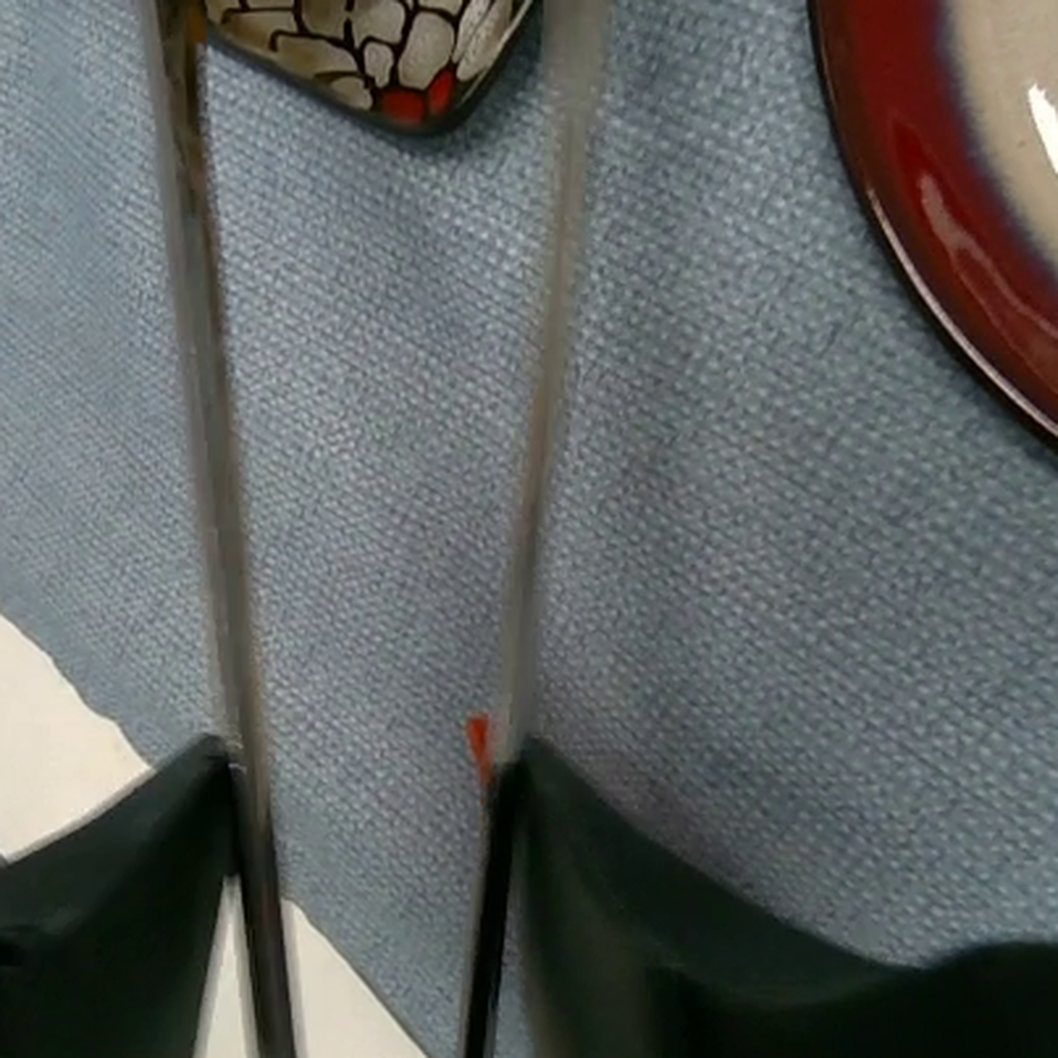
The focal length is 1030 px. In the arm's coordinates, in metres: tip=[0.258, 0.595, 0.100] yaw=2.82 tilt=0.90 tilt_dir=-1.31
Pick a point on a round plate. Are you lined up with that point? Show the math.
Round plate: at (1051, 158)
Where the gripper would land if lowered straight down: (584, 681)
Offset right in the picture ≈ 0.072 m
Offset up in the picture ≈ 0.086 m
Picture right, in the arm's axes = (cos(yaw), sin(yaw)) = (cos(2.82), sin(2.82)) = (-0.949, 0.316)
Picture up, in the arm's axes = (-sin(yaw), cos(yaw)) = (-0.316, -0.949)
Move = offset right · picture right + offset up · picture up = 0.072 · (-0.949, 0.316) + 0.086 · (-0.316, -0.949) = (-0.096, -0.059) m
New position = tip + move = (0.258, 0.595) + (-0.096, -0.059) = (0.162, 0.536) m
Distance to move = √((-0.096)² + (-0.059)²) = 0.113 m
Lined up (within 0.02 m)? 0.113 ≥ 0.02, so no
